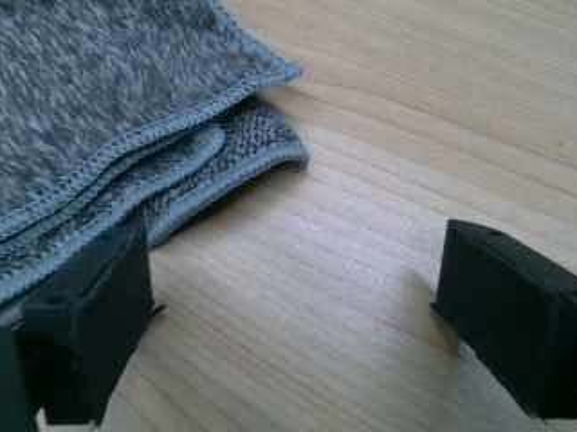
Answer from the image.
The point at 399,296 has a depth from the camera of 4.2 inches.
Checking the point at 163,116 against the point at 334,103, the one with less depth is the point at 163,116.
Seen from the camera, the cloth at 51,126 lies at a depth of 4.9 inches.
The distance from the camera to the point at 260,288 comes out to 4.2 inches.
